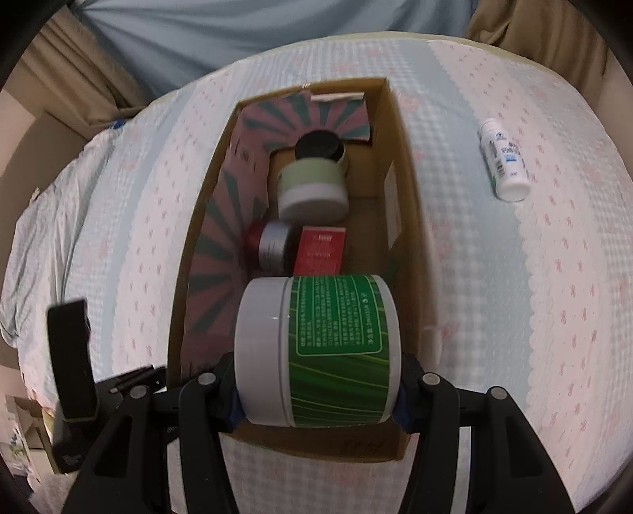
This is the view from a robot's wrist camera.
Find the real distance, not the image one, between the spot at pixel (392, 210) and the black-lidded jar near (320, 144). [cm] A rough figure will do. 11 centimeters
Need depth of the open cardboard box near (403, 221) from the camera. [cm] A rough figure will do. 15 centimeters
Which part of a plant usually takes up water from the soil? The roots
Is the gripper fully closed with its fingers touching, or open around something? Open, around a container
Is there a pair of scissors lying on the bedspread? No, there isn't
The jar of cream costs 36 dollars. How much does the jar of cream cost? The jar of cream costs 36 dollars.
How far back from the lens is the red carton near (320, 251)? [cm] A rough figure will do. 22 centimeters
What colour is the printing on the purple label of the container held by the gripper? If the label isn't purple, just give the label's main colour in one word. Green
